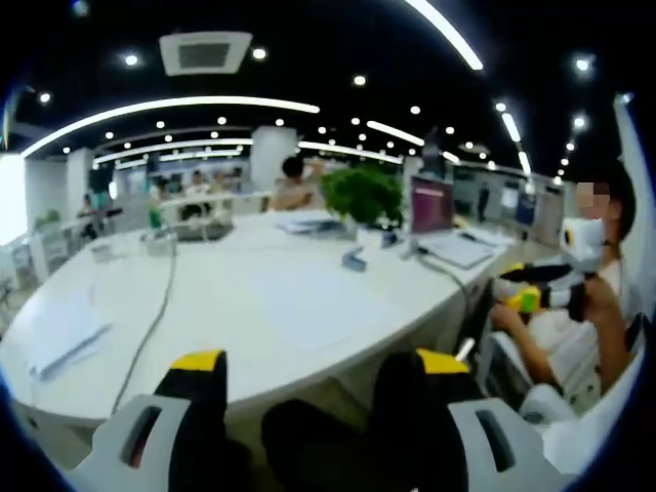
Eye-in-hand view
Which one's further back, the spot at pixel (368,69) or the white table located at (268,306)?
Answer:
The spot at pixel (368,69).
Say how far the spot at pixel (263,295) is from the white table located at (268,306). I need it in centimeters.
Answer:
4.3cm.
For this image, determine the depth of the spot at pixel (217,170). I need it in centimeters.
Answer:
506.8cm.
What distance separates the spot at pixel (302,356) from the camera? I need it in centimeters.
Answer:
26.4cm.
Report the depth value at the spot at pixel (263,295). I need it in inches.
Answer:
16.1in.
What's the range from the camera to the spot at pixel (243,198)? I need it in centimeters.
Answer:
292.6cm.
